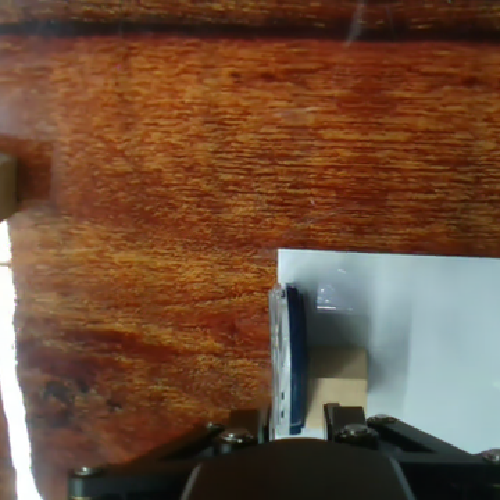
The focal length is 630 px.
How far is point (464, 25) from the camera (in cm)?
27.0
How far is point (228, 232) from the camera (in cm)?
31.1
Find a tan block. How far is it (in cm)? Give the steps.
Pixel: (338, 363)
Edge pixels: (309, 388), (367, 388)
Apparent size = 367 − 309 = 58 px
Actual size ≈ 2.8 cm
Distance = focal length × actual size ÷ apparent size = 630 × 2.8 ÷ 58 = 30.4 cm
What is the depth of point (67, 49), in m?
0.285
